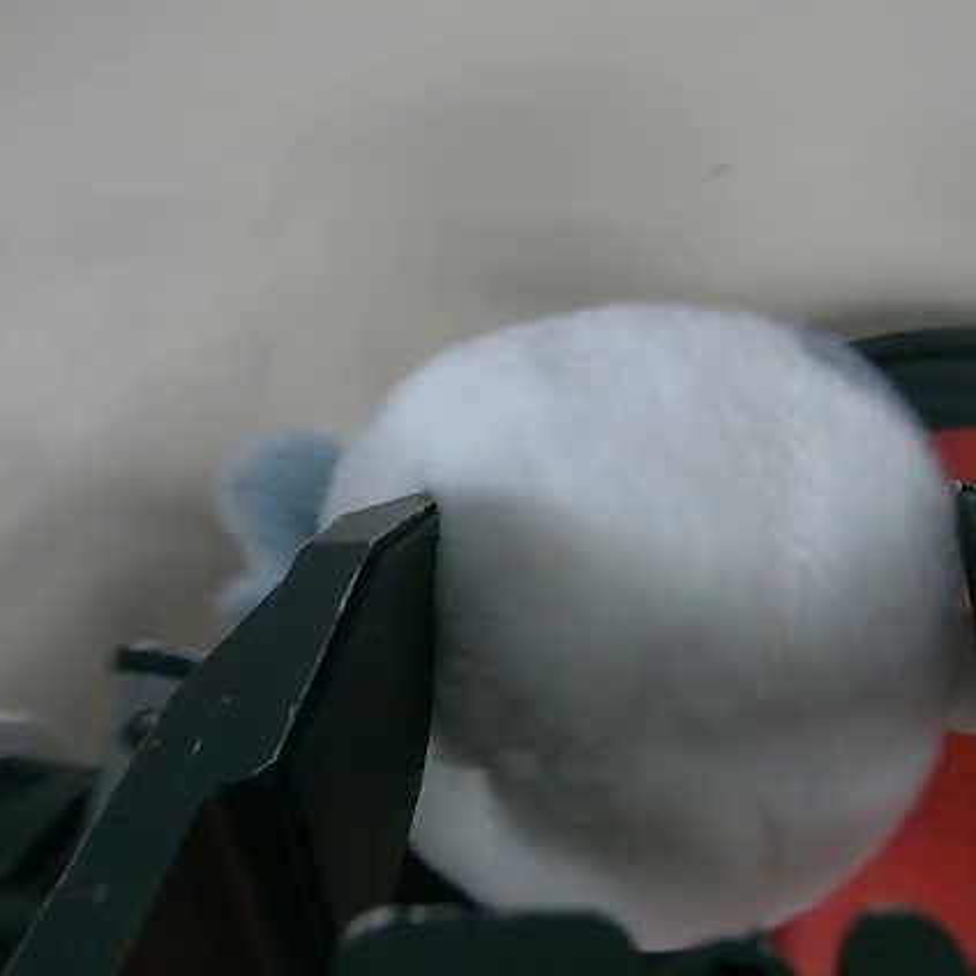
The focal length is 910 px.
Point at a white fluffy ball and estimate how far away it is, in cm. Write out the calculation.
Location: (667, 582)
Edges: (479, 338), (783, 918)
Size in pixels = sqrt((783 - 479)^2 + (918 - 338)^2) = 655 px
True size ≈ 6.5 cm
Depth = focal length * true size / size in pixels = 910 * 6.5 / 655 = 9.0 cm
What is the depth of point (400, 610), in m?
0.078
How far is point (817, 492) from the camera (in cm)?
8.8
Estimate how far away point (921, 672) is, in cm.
8.9
